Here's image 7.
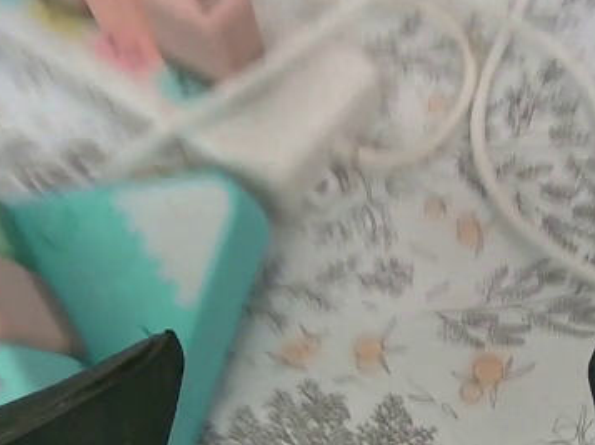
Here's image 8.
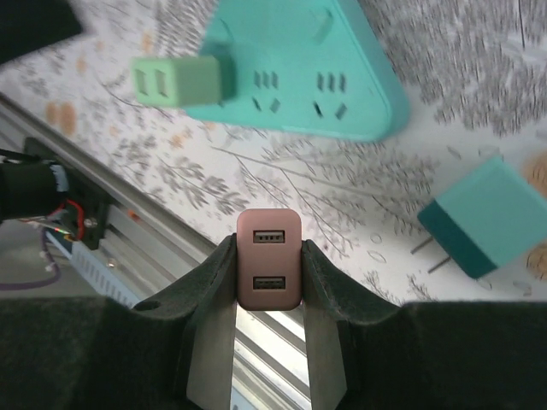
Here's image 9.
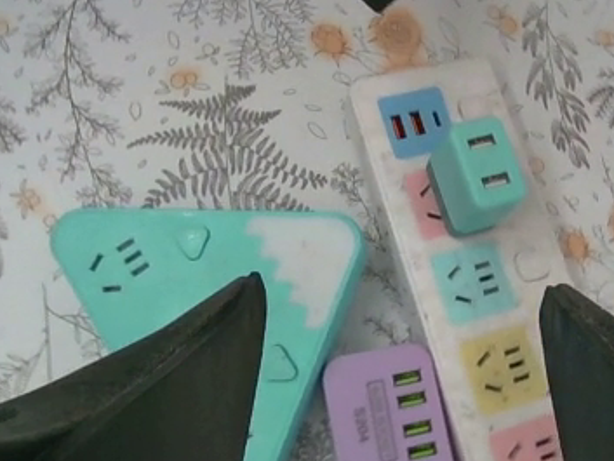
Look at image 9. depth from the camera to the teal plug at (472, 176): 28 cm.
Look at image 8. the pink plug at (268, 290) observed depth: 13 cm.
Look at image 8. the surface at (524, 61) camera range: 16 cm.
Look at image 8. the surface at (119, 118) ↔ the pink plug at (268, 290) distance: 29 cm.
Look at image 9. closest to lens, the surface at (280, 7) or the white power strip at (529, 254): The white power strip at (529, 254).
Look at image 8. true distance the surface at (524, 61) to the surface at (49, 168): 44 cm.
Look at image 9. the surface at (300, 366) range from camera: 29 cm.
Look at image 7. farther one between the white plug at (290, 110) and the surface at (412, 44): The surface at (412, 44).
